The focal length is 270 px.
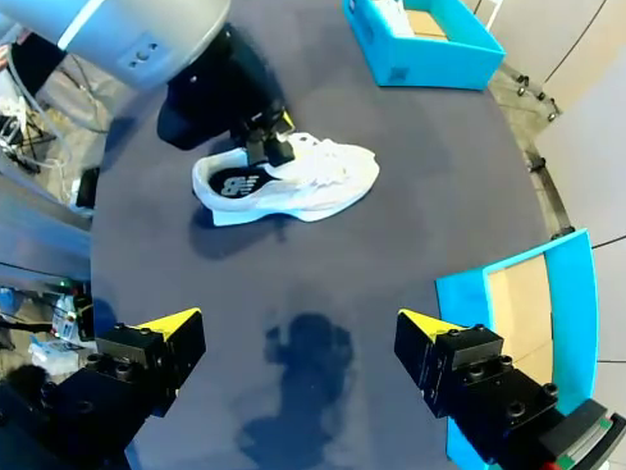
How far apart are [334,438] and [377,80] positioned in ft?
2.295

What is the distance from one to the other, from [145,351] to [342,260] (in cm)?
37.6

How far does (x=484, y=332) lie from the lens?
8.0cm

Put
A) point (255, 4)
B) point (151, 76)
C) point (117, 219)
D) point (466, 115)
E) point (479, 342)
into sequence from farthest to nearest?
point (255, 4), point (466, 115), point (117, 219), point (151, 76), point (479, 342)

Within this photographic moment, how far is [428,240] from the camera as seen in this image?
0.435 m

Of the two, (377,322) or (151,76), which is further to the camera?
(377,322)

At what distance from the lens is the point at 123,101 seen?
498mm

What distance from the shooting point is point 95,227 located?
0.427 metres

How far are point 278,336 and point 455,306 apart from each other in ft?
0.899

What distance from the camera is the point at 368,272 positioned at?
1.386 feet

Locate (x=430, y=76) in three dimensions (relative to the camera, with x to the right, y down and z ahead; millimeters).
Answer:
(262, -339, 472)

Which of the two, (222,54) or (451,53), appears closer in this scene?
(222,54)

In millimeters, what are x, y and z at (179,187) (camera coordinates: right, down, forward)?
(-245, -85, 448)

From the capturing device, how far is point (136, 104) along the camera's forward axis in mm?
494

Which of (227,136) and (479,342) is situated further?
(227,136)

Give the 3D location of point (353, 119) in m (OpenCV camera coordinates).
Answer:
(0.081, -0.222, 0.485)

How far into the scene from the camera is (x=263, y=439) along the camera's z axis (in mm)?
355

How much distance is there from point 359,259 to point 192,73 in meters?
0.353

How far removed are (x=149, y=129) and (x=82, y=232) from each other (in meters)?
0.486

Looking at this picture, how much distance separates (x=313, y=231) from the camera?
436mm

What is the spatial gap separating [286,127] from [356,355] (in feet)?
1.124

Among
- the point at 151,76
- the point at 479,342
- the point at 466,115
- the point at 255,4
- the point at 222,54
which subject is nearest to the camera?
the point at 479,342

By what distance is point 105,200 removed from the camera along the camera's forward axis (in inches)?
17.31
